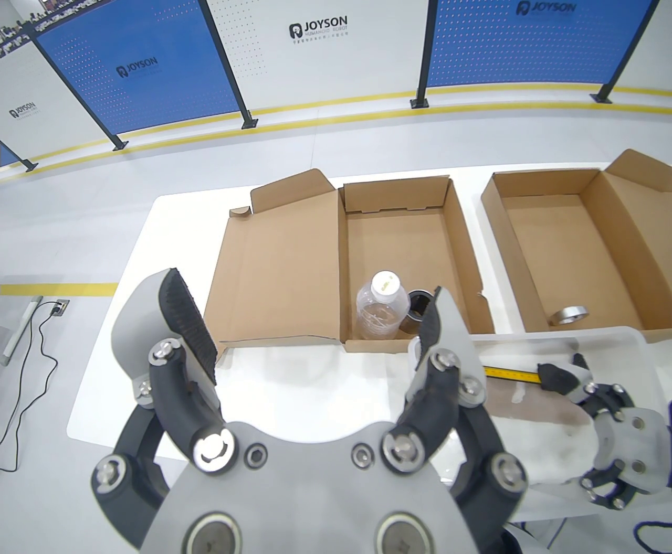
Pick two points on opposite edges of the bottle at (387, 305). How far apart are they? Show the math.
Actual size ≈ 6.6 cm
Edge pixels: (356, 305), (409, 305)
Apparent size = 409 − 356 = 53 px
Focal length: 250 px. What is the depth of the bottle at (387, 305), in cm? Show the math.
Distance from the camera = focal length × actual size / apparent size = 250 × 6.6 / 53 = 31.1 cm
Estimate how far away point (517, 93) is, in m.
1.904
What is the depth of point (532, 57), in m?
1.665
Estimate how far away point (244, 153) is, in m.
2.068
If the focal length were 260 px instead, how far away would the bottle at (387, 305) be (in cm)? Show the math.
Distance from the camera = focal length × actual size / apparent size = 260 × 6.6 / 53 = 32.4 cm
